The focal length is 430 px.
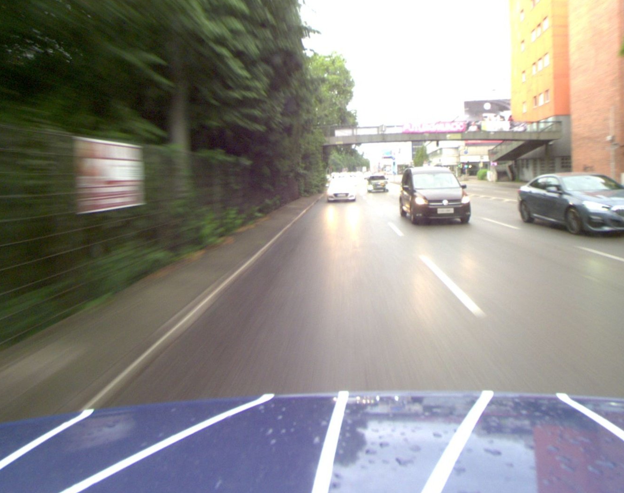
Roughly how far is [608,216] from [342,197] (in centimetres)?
1656

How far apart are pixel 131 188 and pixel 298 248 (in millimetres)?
4718

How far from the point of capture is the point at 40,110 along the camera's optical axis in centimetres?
542

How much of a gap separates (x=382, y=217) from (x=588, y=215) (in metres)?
7.44

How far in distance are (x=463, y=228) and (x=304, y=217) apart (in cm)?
719

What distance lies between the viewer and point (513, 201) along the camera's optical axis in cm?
1273

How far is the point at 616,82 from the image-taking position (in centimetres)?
2925

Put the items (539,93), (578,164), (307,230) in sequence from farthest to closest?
(539,93), (578,164), (307,230)

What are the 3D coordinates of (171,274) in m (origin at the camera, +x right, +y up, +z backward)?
(-2.22, -0.40, -7.22)

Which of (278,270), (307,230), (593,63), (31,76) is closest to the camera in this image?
(31,76)

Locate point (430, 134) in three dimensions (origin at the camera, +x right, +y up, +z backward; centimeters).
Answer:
(1131, 1044, -3801)

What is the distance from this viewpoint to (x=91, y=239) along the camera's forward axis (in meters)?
6.26

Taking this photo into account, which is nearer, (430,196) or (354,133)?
(430,196)

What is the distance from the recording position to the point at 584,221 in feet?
32.2

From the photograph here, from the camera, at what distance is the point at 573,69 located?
35052 millimetres

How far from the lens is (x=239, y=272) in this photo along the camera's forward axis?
7307mm

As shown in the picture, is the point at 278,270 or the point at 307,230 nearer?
the point at 278,270

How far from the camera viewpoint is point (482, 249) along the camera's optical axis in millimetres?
8806

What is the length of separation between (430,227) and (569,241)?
4.10 metres

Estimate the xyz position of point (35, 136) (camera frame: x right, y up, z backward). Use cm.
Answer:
(-352, 145, -563)

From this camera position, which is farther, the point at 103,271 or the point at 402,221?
the point at 402,221

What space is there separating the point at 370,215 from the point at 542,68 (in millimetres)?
40957

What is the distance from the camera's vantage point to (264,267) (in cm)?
826
